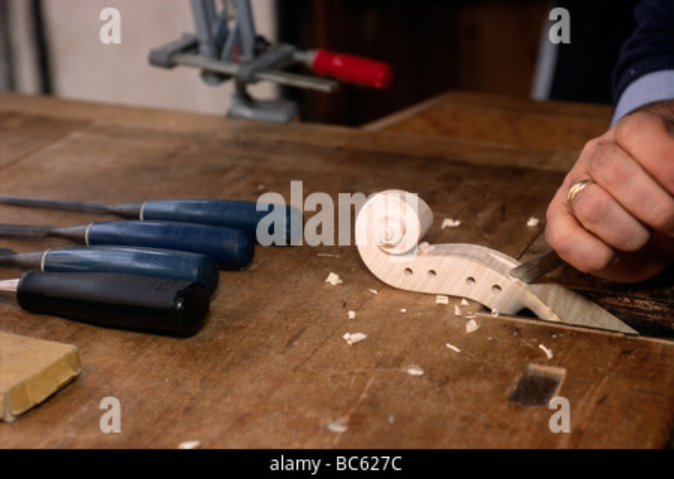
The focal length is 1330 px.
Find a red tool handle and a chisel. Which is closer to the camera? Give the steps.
Red tool handle: pixel (352, 69), depth ≈ 132.9 cm
Chisel: pixel (536, 267), depth ≈ 96.1 cm
Compare the depths: 96.1 < 132.9
Closer to the camera: chisel
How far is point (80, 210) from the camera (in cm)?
112.9
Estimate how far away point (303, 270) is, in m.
1.023
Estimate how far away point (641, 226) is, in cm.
94.1
